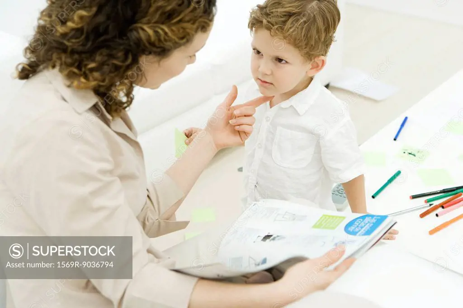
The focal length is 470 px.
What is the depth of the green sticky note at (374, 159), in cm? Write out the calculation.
Opposite edges: (364, 159), (385, 159)
Real span ≈ 6.2 cm
Apparent span = 385 − 364 = 21 px
Depth = focal length × real span ÷ apparent span = 470 × 6.2 ÷ 21 = 138.8 cm
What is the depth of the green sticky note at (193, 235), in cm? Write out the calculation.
Opposite edges: (184, 238), (200, 232)
Real span ≈ 7.0 cm
Apparent span = √((200 − 184)² + (238 − 232)²) = 17 px
Depth = focal length × real span ÷ apparent span = 470 × 7.0 ÷ 17 = 193.5 cm
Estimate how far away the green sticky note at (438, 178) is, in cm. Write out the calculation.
Opposite edges: (419, 177), (452, 177)
Real span ≈ 8.8 cm
Apparent span = 452 − 419 = 33 px
Depth = focal length × real span ÷ apparent span = 470 × 8.8 ÷ 33 = 125.3 cm
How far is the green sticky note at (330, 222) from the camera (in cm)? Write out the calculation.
Opposite edges: (312, 227), (345, 217)
Real span ≈ 6.5 cm
Apparent span = √((345 − 312)² + (227 − 217)²) = 34 px
Depth = focal length × real span ÷ apparent span = 470 × 6.5 ÷ 34 = 89.9 cm
